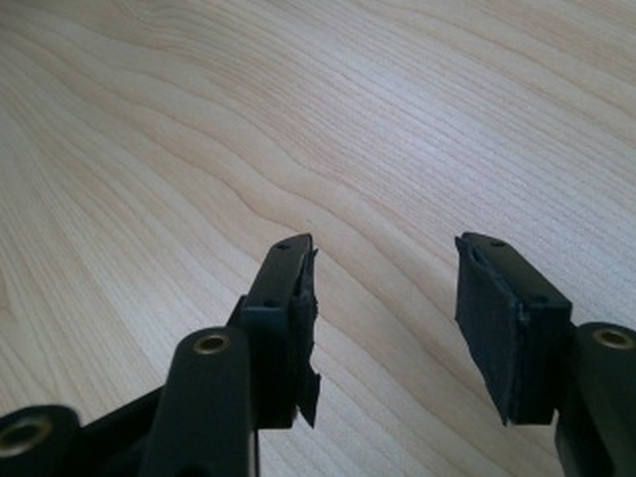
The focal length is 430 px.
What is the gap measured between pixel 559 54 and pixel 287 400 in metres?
0.168

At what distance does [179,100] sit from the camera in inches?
8.45

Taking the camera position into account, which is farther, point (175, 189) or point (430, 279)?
point (175, 189)

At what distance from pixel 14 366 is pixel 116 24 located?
184 mm

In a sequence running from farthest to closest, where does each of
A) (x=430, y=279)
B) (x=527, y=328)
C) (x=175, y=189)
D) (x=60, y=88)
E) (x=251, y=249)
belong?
(x=60, y=88), (x=175, y=189), (x=251, y=249), (x=430, y=279), (x=527, y=328)

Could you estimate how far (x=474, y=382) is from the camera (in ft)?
0.442

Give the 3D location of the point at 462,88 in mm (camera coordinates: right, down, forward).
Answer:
(59, -61, 171)

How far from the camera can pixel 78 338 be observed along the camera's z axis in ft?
0.606

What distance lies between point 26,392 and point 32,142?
128mm

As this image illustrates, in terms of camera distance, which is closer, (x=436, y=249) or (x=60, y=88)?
(x=436, y=249)

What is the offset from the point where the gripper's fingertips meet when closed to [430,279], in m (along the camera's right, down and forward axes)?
(0.022, 0.008, 0.038)

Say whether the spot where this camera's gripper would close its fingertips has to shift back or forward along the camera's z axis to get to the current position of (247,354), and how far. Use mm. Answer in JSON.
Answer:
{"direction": "back", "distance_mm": 45}

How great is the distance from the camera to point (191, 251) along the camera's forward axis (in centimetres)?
18.3

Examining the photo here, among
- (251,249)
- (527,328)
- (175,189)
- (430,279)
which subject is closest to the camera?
(527,328)

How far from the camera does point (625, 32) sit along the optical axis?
158 mm

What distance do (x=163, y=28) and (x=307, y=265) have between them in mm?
203

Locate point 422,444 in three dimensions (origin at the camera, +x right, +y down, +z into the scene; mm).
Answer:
(33, 65, 133)

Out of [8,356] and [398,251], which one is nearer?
[398,251]

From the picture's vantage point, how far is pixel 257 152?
7.48 inches

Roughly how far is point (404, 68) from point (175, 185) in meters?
0.112

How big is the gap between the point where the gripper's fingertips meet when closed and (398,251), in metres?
0.047

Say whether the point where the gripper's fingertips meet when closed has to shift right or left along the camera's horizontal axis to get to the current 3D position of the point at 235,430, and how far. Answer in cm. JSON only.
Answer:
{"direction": "left", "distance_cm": 2.7}

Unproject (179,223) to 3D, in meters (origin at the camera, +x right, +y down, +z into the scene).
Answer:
(-0.058, -0.006, 0.189)

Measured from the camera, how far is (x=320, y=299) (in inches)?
6.26

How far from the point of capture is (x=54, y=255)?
0.669 ft

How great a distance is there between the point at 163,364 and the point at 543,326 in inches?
5.64

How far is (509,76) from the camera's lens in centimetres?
16.7
